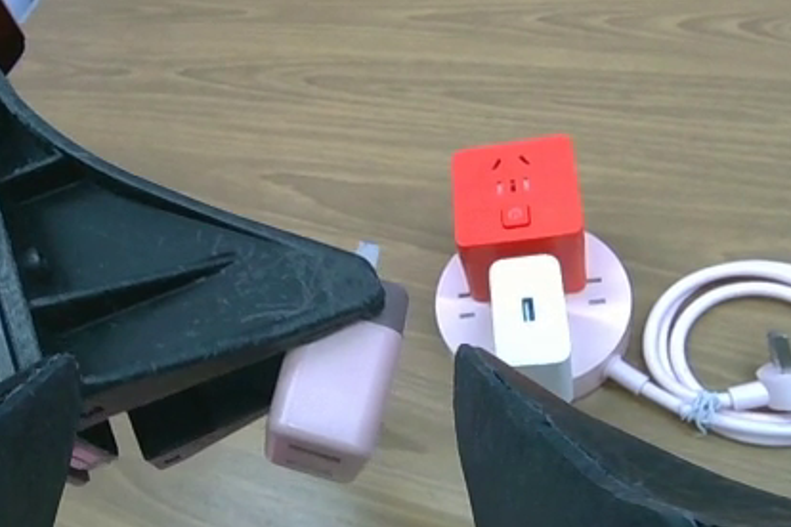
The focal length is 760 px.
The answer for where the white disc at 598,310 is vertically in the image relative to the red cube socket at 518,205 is down.
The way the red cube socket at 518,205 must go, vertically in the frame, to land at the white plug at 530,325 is down.
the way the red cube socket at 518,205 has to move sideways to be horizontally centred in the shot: left.
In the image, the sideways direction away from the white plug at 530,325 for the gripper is left.
